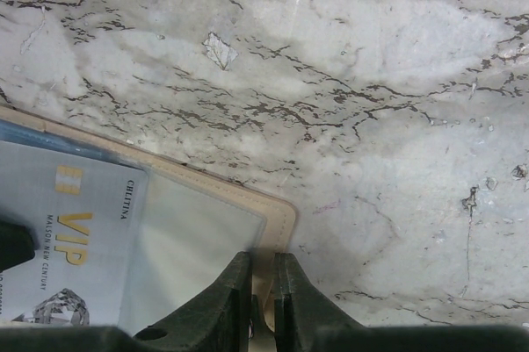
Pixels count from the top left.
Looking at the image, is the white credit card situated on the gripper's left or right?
left
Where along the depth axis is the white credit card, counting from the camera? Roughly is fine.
145 mm
